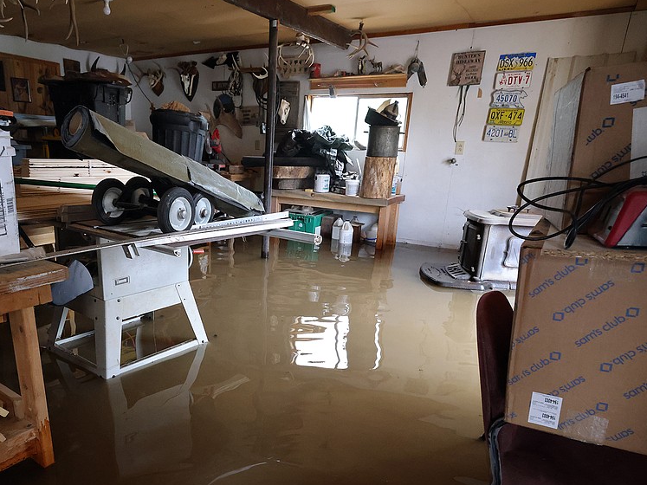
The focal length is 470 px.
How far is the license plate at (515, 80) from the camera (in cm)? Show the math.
Endpoints: (494, 80), (531, 80)
Real size ~ 38.7 cm
Size in the image = 531 - 494 = 37 px
Depth = focal length * real size / size in the image = 470 * 38.7 / 37 = 491.6 cm
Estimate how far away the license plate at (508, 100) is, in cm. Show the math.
Endpoints: (491, 96), (527, 96)
Real size ~ 38.8 cm
Size in the image = 527 - 491 = 36 px
Depth = focal length * real size / size in the image = 470 * 38.8 / 36 = 506.6 cm
